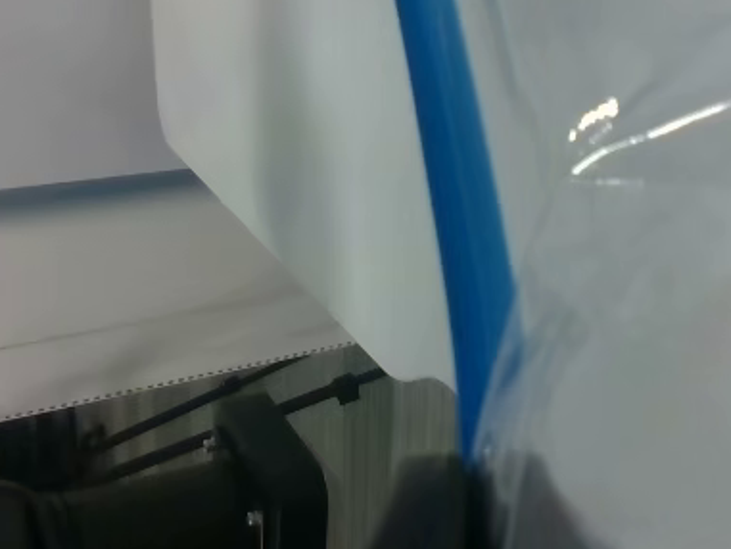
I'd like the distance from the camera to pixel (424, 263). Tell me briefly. Somewhere near 0.51m.
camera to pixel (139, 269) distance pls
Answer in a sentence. It's roughly 1.46m from the lens.
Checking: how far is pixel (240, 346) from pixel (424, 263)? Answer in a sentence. I get 1.10m.
